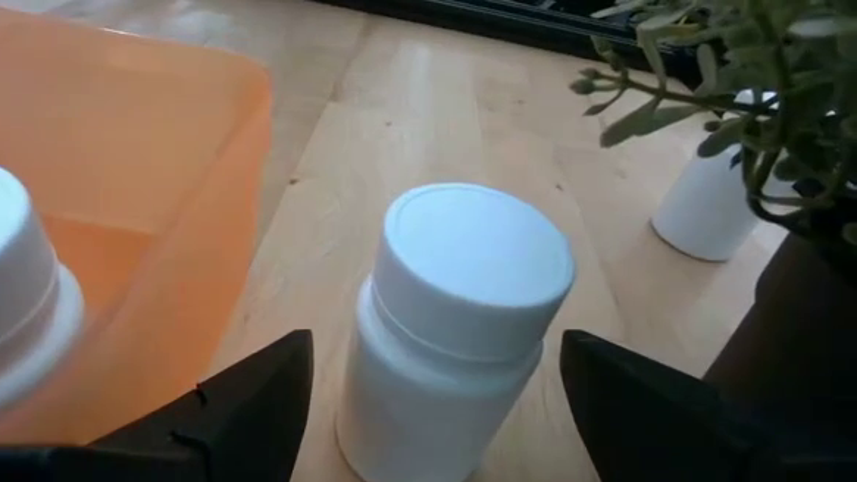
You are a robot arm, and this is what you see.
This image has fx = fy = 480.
Give the horizontal offset in the image from the fingertips to the potted plant seen at [790, 338].
1) 7.2cm right
2) 7.2cm left
Answer:
1
Which horizontal and vertical shift centers the end effector on the bottle seen at [466, 285]?
1) 0.2cm right / 2.5cm up
2) 0.2cm right / 2.5cm down
Answer:
1
